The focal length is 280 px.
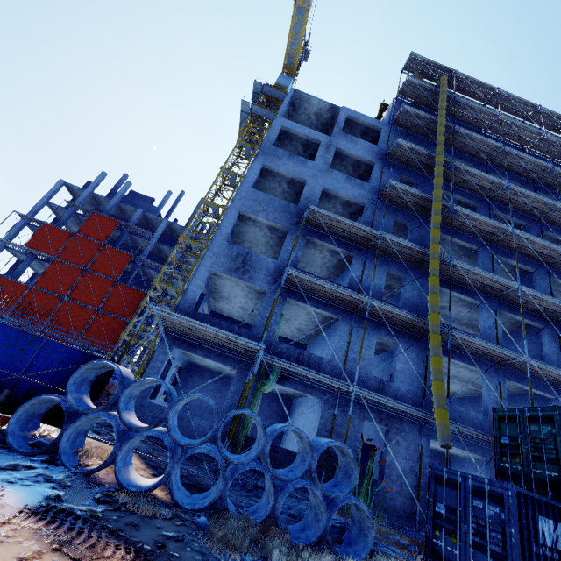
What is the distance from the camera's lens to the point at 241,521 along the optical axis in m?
5.66

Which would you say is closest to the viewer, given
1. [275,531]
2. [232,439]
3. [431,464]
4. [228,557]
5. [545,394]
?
[228,557]

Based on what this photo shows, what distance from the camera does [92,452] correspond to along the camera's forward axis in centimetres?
700

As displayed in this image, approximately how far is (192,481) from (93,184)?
4687 centimetres

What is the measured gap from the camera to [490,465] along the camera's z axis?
12.5 m

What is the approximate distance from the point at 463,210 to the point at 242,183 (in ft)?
43.1

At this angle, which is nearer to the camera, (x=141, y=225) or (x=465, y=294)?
(x=465, y=294)

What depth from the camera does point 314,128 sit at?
23469 millimetres

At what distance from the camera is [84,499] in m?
5.21

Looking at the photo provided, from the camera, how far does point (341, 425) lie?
39.2ft

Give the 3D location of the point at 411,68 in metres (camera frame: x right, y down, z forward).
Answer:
(11.55, -18.65, 24.72)

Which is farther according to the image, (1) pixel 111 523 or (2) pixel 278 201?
(2) pixel 278 201

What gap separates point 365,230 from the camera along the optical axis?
1492 cm

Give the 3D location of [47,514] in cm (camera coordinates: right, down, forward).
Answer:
(-354, 355, 426)

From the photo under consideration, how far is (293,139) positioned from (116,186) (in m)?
39.4

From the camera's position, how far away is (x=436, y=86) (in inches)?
854

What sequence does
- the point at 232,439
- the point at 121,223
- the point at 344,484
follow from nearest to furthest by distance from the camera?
the point at 344,484 → the point at 232,439 → the point at 121,223

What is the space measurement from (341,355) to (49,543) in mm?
11265

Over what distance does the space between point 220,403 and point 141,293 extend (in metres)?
21.7

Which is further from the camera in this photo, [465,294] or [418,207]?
[418,207]

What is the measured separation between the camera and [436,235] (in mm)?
14352

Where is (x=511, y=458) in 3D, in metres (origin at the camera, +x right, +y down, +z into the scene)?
(7.83, 6.02, 9.51)

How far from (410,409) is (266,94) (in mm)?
40262
